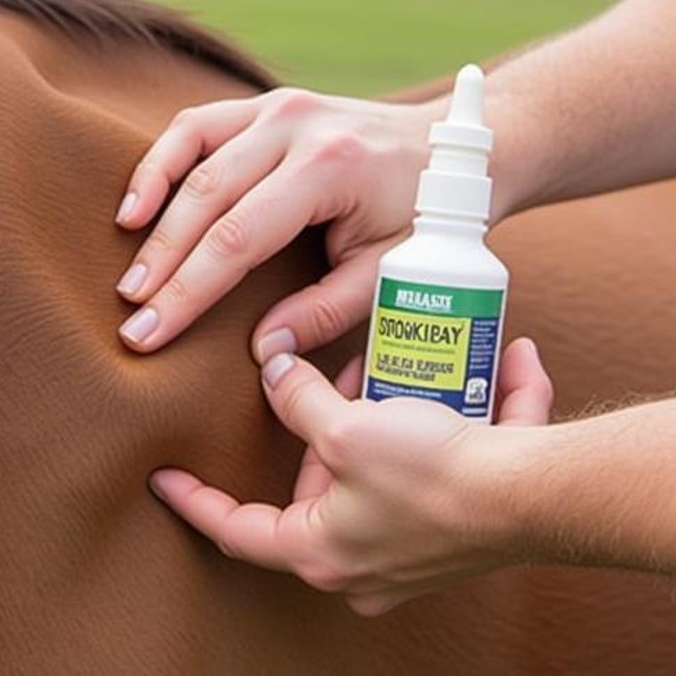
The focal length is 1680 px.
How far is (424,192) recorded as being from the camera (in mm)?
1079

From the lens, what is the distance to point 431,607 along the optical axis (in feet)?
4.26

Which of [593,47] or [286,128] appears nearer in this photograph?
[286,128]

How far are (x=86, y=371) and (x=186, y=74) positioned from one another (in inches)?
16.2

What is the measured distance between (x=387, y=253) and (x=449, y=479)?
0.59ft

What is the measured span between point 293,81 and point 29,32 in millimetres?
469

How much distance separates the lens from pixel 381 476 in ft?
3.34

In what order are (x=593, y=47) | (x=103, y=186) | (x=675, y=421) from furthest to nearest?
(x=593, y=47)
(x=103, y=186)
(x=675, y=421)

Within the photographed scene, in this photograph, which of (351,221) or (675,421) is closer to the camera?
(675,421)

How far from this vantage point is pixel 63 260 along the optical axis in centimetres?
110

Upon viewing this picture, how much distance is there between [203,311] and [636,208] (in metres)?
0.78

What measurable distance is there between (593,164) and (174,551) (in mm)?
511

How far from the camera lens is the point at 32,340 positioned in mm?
1059

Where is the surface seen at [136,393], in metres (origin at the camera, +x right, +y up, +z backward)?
(-0.13, -0.04, -1.09)

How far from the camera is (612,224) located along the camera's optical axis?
1.71 meters

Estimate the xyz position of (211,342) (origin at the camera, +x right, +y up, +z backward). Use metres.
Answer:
(-0.09, 0.00, -1.15)

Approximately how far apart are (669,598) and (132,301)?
0.61 metres

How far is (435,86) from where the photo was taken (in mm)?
1865

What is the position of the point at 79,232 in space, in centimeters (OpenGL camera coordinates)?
(-17, 7, -112)

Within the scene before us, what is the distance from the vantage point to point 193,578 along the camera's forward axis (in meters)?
1.12

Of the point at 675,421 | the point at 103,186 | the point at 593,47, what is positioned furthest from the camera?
the point at 593,47

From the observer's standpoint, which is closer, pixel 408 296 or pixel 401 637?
pixel 408 296

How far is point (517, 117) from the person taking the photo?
132cm
